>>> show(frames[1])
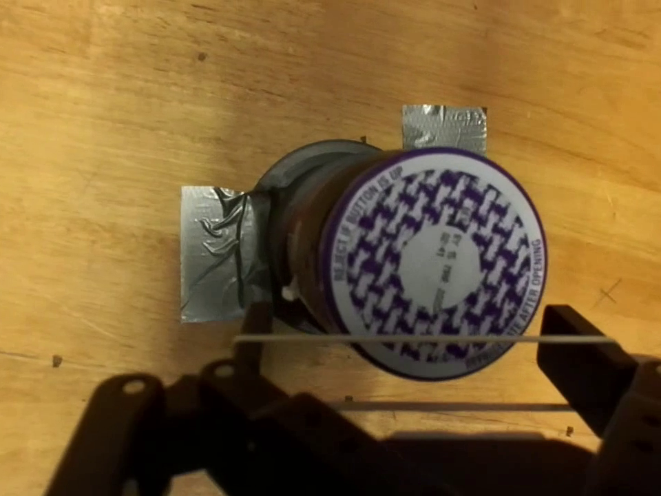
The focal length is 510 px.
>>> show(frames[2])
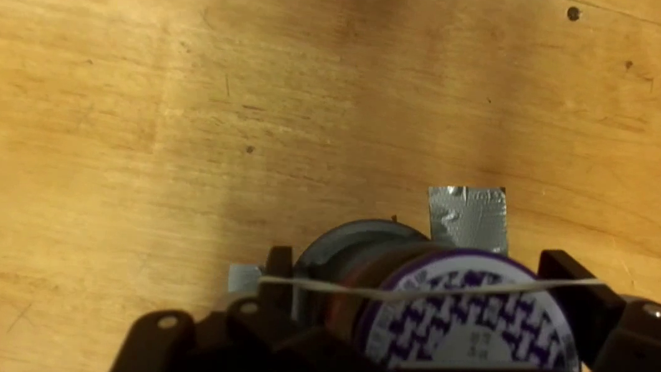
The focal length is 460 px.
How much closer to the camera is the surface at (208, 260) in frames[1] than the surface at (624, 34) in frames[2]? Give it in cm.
4.1 centimetres

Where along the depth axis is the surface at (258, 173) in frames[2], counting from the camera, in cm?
26.0 centimetres

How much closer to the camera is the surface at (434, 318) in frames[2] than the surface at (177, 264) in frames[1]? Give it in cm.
11.8 centimetres

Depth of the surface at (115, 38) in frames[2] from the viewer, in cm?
25.7 centimetres

